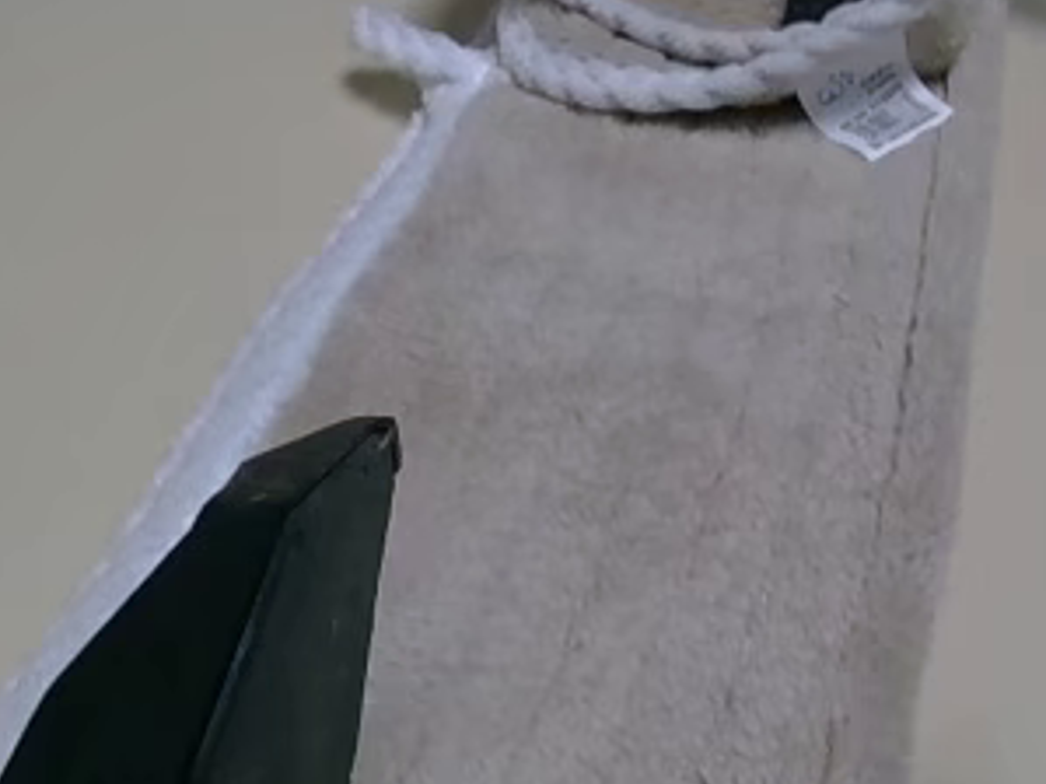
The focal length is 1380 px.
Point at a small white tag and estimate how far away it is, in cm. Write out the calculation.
Location: (876, 103)
Edges: (846, 61), (901, 146)
Apparent span = √((901 − 846)² + (146 − 61)²) = 101 px
True span ≈ 2.2 cm
Distance = focal length × true span ÷ apparent span = 1380 × 2.2 ÷ 101 = 30.1 cm
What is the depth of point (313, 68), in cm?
33.9
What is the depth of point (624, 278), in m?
0.262
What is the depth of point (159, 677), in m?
0.082
